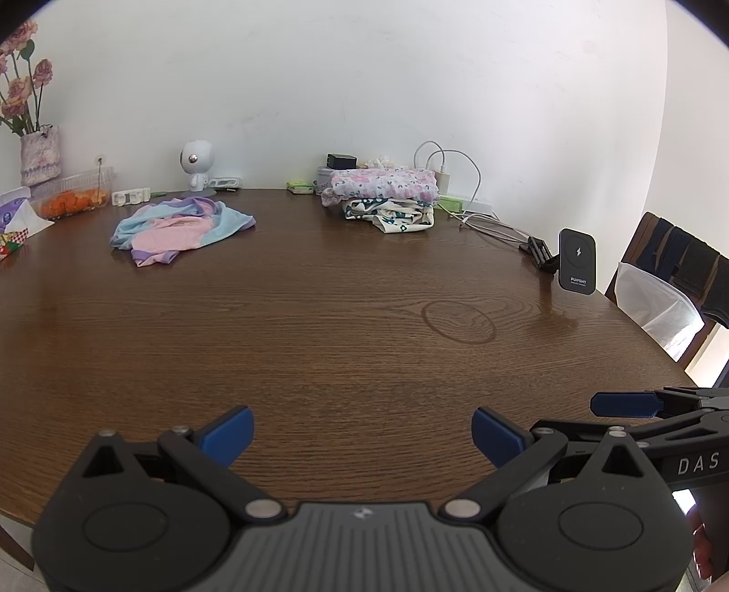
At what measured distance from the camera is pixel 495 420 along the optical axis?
0.389 ft

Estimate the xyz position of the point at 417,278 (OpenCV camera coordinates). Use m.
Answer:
(0.064, -0.060, 0.401)

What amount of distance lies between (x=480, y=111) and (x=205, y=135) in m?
0.698

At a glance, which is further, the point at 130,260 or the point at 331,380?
the point at 130,260

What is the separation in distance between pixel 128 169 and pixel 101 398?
2.574ft

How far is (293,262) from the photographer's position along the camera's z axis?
396 mm

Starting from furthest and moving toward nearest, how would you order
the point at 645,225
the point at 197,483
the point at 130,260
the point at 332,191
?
the point at 645,225 > the point at 332,191 > the point at 130,260 > the point at 197,483

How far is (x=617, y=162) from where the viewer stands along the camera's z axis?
81.8 centimetres

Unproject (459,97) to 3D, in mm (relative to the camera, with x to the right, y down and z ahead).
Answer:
(244, -593, 692)

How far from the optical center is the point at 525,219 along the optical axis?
35.76 inches

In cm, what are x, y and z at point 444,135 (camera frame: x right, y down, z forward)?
(20.5, -49.8, 74.9)

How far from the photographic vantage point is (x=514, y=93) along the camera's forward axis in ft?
2.261

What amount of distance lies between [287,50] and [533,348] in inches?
31.51

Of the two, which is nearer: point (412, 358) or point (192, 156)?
point (412, 358)

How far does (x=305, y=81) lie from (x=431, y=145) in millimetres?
354

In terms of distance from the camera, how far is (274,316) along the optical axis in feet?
0.964

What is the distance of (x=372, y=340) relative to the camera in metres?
0.284

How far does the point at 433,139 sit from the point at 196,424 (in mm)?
833

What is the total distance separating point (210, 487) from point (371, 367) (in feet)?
0.642

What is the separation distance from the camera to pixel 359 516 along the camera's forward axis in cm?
5.5

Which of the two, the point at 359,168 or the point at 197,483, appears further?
the point at 359,168

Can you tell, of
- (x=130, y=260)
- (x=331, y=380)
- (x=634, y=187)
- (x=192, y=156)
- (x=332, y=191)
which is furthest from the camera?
(x=634, y=187)

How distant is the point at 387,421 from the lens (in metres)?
0.213
